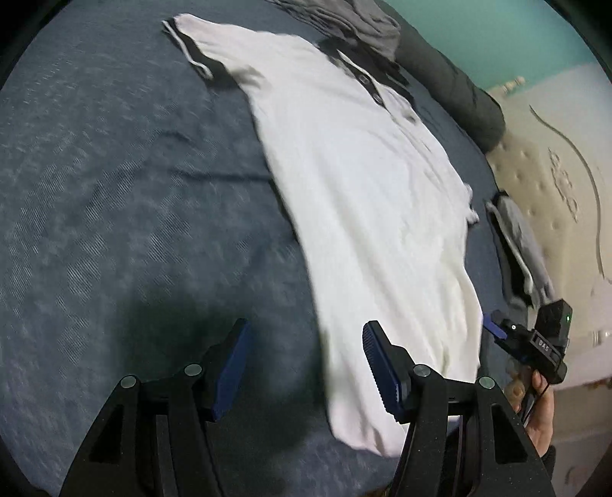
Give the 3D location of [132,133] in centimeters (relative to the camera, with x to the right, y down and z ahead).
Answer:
(-11.9, -8.8, 11.0)

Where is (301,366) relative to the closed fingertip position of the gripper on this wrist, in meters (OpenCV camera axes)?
(-0.003, 0.035, 0.014)

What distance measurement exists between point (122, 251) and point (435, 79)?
1058 millimetres

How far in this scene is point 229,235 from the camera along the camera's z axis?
0.144 m

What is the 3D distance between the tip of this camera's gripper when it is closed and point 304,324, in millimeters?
27

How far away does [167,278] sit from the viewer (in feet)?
0.372

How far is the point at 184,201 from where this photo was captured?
0.130m

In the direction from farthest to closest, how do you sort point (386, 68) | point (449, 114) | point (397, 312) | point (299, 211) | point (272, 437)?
point (449, 114) > point (386, 68) > point (397, 312) > point (299, 211) > point (272, 437)

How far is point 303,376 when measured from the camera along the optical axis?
14.4 cm

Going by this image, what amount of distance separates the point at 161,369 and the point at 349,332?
0.132 meters

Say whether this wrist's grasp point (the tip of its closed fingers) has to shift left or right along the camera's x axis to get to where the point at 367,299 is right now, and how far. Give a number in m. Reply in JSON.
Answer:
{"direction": "right", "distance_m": 0.052}

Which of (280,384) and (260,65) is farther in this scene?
(260,65)

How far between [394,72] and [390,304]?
644 mm

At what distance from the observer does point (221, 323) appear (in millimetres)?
125

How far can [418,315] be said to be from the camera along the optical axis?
0.224 metres

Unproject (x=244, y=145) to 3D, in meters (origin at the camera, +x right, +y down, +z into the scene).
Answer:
(-0.049, -0.094, 0.169)

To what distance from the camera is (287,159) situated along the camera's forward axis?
0.180m

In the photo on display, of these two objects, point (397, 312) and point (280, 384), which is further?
point (397, 312)

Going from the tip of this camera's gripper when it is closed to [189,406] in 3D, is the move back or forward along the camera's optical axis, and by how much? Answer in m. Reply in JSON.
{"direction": "back", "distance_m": 0.078}

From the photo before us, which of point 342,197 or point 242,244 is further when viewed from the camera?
point 342,197

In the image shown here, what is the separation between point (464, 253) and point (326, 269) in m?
0.360

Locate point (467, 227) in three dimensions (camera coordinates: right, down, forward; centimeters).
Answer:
(36.1, -7.5, 42.6)

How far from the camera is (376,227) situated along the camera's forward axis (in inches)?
8.52

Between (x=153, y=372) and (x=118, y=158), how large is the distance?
0.431 ft

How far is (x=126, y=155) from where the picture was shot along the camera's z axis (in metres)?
0.107

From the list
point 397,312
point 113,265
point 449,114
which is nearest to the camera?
point 113,265

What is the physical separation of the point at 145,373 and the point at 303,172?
0.604 ft
